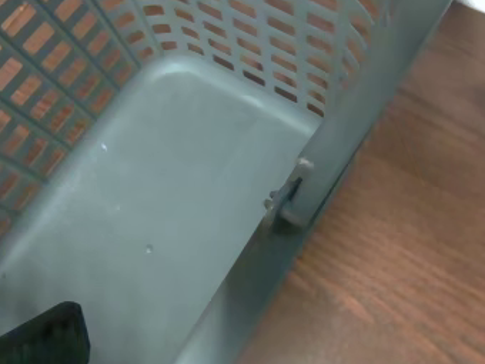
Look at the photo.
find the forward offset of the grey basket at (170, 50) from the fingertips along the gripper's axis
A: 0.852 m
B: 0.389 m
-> B
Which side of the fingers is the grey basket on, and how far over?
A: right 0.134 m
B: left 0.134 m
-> B
